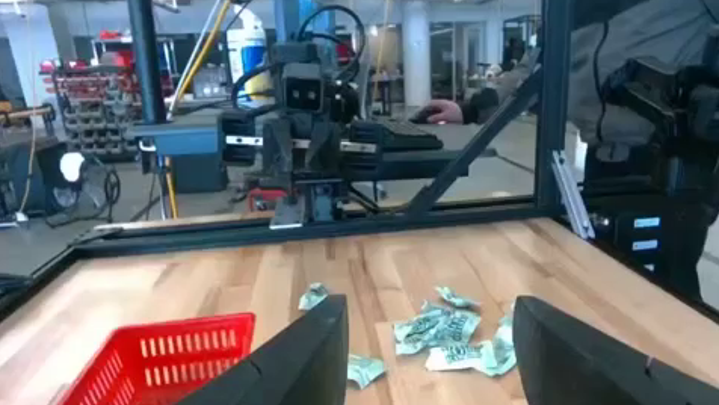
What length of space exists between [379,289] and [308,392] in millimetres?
365

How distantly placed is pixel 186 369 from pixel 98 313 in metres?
0.115

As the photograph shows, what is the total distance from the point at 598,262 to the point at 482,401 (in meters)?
0.232

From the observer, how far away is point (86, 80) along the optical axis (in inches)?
122.46

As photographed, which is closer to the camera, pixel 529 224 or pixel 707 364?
pixel 707 364

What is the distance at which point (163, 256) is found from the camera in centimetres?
51.8

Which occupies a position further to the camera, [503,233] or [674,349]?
[503,233]

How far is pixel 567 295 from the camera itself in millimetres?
401

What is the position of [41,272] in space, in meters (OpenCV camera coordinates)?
(-0.309, 0.069, 0.487)

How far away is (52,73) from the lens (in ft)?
10.256

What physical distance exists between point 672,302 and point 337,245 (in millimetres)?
316

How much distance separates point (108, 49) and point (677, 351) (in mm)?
3467

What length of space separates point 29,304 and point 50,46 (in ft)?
11.036

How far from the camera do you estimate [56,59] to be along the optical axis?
316.7cm

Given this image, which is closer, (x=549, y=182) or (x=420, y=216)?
(x=420, y=216)

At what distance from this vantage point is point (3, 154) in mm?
3073

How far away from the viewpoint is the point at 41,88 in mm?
3199

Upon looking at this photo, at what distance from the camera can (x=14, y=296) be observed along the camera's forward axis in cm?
45.5

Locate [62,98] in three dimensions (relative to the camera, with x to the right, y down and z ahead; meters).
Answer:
(-1.825, -0.634, 3.147)

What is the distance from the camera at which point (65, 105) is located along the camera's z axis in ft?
10.360

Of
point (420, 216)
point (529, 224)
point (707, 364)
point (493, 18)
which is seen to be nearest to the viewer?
point (707, 364)

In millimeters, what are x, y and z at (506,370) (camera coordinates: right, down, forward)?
(100, 114, 320)

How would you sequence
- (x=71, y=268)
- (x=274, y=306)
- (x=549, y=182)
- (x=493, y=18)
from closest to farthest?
(x=274, y=306) → (x=71, y=268) → (x=549, y=182) → (x=493, y=18)
